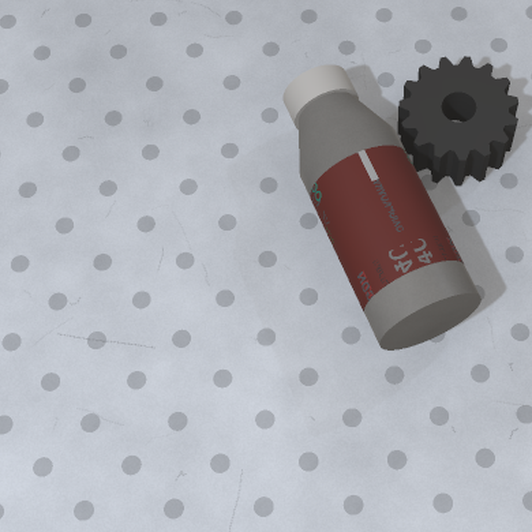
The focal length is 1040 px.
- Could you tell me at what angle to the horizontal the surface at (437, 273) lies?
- around 17 degrees
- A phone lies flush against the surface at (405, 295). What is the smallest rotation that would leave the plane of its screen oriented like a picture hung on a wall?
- around 68 degrees
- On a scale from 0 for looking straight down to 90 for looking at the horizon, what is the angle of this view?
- around 24 degrees
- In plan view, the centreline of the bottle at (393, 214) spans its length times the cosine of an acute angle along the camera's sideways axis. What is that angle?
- around 68 degrees
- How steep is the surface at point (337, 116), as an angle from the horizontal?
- around 22 degrees
